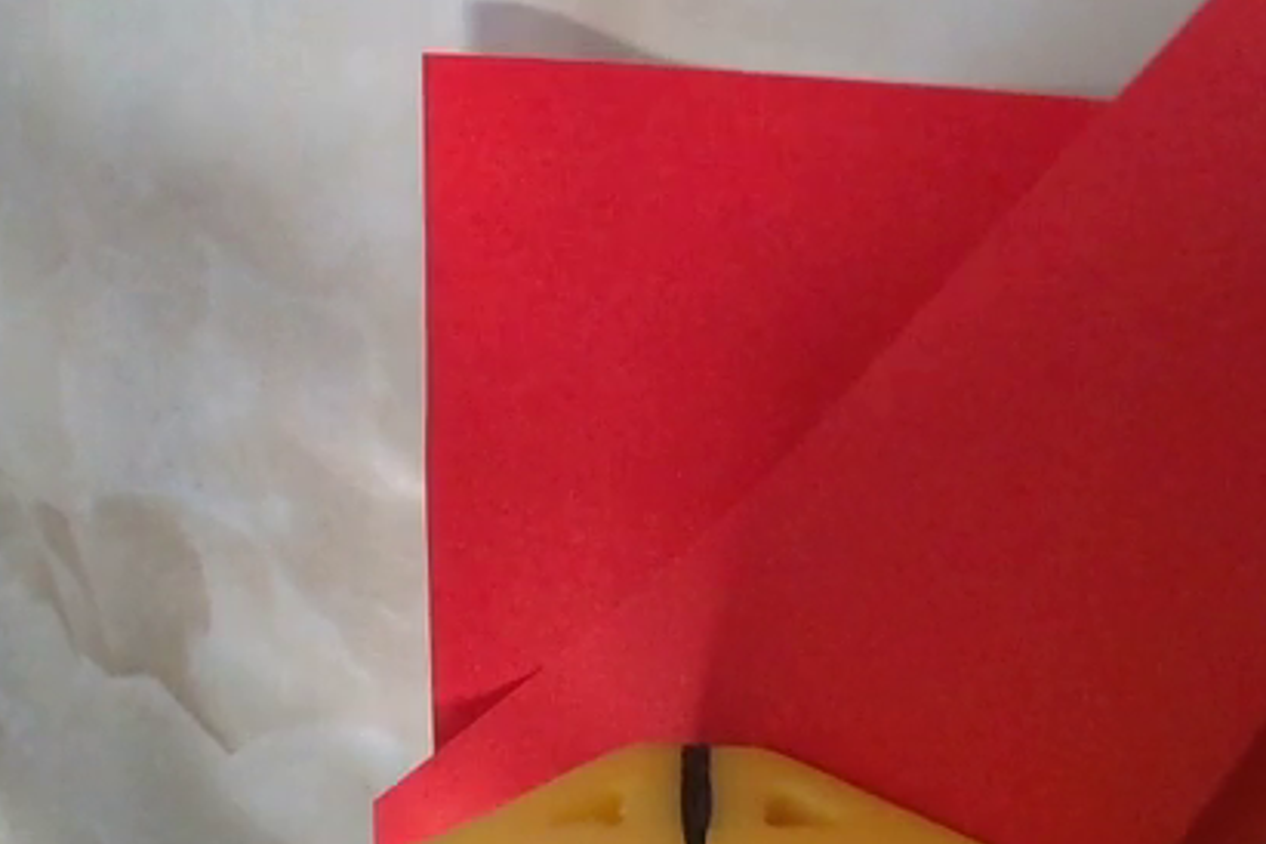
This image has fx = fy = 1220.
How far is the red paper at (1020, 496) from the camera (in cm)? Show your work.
Actual size ≈ 3.0 cm
Edges: (883, 356), (1254, 735)
Apparent size = sqrt((1254 - 883)^2 + (735 - 356)^2) = 530 px
Depth = focal length * actual size / apparent size = 1220 * 3.0 / 530 = 6.9 cm
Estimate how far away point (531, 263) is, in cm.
9.3
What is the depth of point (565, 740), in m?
0.099
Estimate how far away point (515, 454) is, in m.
0.098
